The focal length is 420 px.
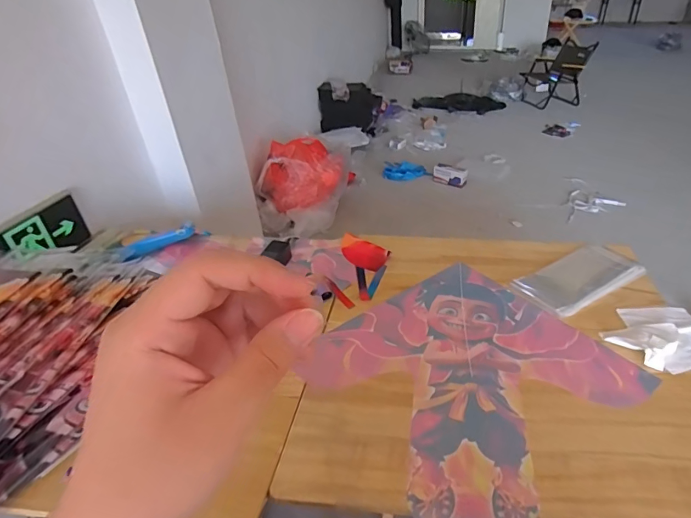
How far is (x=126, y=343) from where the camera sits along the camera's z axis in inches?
7.27

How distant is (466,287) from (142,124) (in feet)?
3.886

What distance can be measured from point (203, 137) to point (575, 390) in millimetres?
1450

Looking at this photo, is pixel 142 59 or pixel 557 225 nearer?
pixel 142 59

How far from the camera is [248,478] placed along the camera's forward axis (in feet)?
2.218

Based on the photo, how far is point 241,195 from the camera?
1.915m

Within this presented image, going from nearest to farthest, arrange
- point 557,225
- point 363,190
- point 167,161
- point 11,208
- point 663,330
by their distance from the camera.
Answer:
1. point 663,330
2. point 11,208
3. point 167,161
4. point 557,225
5. point 363,190

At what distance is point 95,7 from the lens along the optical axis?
4.280 feet

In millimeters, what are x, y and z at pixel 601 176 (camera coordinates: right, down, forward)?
(1556, -501, 2383)

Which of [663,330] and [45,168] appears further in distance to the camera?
[45,168]

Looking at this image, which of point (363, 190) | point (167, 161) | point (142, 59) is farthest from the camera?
point (363, 190)

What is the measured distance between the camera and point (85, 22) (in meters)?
1.337

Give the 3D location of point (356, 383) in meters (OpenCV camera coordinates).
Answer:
(0.026, 0.240, 0.816)

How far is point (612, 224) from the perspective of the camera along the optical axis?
6.601 feet

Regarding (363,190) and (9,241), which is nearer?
(9,241)

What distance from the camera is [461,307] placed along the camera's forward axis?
37.27 inches

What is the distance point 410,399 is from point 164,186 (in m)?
1.209

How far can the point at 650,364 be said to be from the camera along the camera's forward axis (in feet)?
2.473

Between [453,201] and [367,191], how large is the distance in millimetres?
503

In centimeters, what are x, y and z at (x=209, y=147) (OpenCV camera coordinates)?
(-49.3, -41.3, 165.1)

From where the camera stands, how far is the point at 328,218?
2.221 metres

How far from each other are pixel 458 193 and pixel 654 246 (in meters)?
1.069

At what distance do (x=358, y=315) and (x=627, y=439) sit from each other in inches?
22.13
